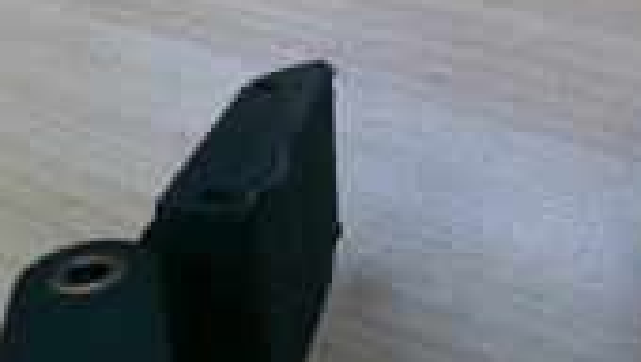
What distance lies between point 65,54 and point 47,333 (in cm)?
8.8

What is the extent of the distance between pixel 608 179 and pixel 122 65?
80mm

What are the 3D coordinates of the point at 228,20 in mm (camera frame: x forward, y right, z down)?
(141, -15, -27)

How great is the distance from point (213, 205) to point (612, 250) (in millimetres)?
65

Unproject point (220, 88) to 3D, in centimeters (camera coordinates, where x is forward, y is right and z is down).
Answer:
(13.5, -1.5, -1.5)

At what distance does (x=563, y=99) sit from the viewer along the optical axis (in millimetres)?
123

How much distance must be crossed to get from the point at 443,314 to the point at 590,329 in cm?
2.0

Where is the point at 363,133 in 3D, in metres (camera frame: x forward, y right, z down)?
(0.127, 0.007, -0.007)

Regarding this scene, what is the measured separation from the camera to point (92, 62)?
141 mm

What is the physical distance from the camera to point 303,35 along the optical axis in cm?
13.7

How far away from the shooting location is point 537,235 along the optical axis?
11.5 cm

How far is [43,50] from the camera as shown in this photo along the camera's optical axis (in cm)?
14.4

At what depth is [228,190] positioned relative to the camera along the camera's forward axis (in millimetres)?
73

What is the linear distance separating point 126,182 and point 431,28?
5.3 centimetres

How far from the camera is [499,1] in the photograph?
0.439 ft

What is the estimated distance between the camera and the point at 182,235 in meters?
0.072

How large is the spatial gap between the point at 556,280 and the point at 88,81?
8.1 centimetres

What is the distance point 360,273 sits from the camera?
0.117 metres
